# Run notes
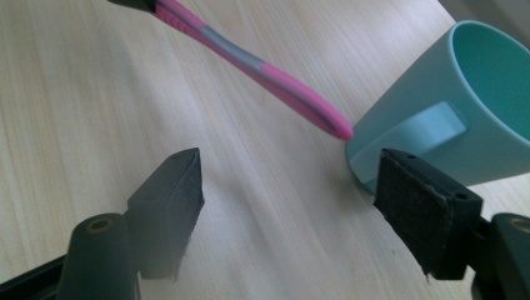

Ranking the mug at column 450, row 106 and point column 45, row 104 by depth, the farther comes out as point column 45, row 104.
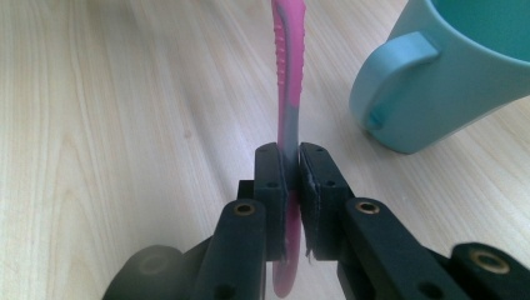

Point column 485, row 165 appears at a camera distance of 0.212 metres.
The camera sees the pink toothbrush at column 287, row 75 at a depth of 0.080 metres.
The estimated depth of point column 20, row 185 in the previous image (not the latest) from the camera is 0.134 metres.
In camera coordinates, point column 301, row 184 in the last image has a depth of 0.090 metres.
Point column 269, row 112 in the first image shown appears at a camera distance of 0.206 metres.
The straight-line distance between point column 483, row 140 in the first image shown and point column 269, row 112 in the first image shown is 0.129 metres.
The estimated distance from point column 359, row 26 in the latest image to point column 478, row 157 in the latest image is 0.163 metres.
